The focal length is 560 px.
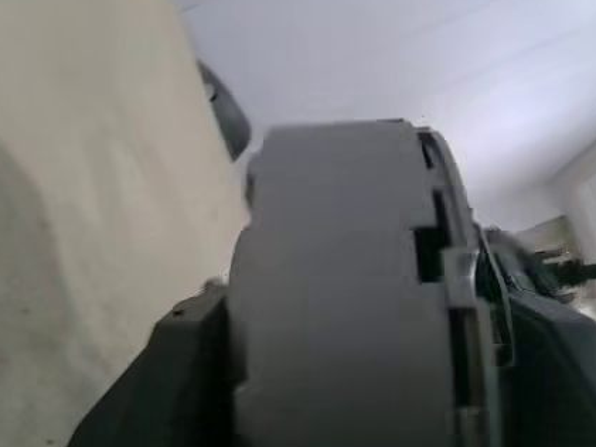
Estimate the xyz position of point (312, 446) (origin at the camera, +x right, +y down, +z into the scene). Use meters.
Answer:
(0.002, 0.029, 0.070)

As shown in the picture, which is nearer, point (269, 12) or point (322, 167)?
point (322, 167)

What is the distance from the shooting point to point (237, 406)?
2.86 inches

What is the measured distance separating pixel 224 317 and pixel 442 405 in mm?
37

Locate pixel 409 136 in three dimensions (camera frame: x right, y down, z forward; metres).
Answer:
(0.020, -0.016, 0.101)

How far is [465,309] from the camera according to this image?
74 mm

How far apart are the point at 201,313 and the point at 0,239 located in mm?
77

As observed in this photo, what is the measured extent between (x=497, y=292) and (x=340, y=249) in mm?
26

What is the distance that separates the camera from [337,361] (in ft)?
0.236

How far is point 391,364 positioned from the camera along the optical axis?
0.071 meters

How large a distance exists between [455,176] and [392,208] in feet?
0.049

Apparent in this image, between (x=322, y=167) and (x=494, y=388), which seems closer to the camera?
(x=494, y=388)

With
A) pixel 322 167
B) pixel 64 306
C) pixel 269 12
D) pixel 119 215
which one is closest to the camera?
pixel 322 167

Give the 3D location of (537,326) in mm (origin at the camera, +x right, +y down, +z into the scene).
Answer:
(33, 14, 75)

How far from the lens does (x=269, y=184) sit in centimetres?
9.3

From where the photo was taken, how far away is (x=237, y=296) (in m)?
0.079

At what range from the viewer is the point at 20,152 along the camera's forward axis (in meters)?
0.163

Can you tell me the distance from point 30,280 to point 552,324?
122mm

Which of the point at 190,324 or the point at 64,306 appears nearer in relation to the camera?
the point at 190,324

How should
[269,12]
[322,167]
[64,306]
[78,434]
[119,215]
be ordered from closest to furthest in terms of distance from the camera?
[78,434]
[322,167]
[64,306]
[119,215]
[269,12]

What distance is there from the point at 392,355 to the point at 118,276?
0.143 meters

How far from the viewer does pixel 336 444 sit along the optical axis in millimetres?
69

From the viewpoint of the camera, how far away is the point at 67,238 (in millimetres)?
168
